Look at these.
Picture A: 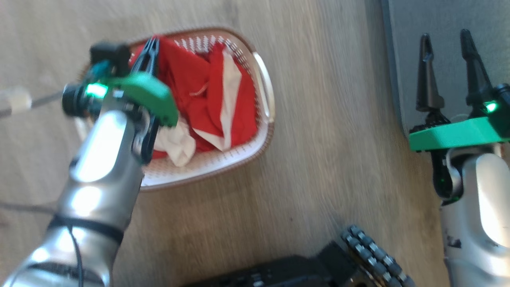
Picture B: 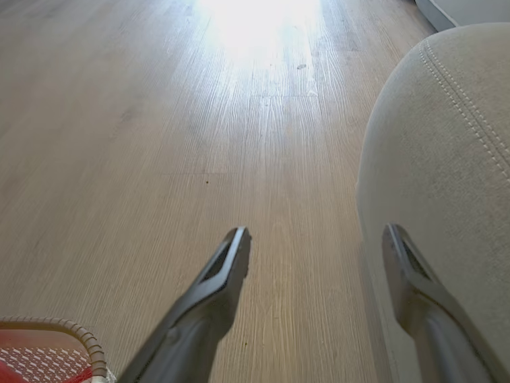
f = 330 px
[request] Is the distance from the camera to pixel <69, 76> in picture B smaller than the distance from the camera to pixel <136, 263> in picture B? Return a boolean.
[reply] false
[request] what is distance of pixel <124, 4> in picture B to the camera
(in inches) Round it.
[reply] roughly 58 in
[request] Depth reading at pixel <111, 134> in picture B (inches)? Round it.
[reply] roughly 32 in
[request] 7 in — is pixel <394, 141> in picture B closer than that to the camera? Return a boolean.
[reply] false
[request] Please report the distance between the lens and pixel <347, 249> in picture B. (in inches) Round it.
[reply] roughly 21 in
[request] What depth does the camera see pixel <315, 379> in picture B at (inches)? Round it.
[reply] roughly 16 in
